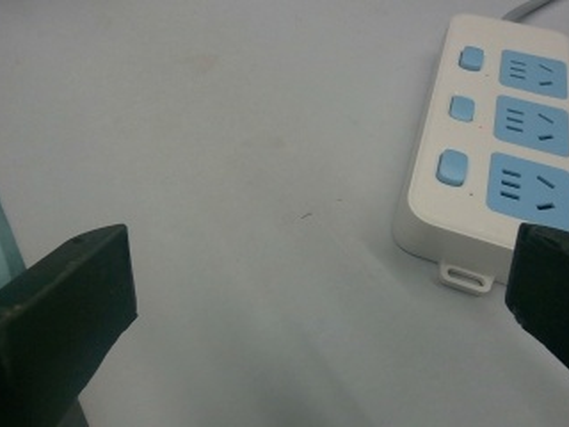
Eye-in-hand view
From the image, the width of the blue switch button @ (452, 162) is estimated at 1.2 cm.
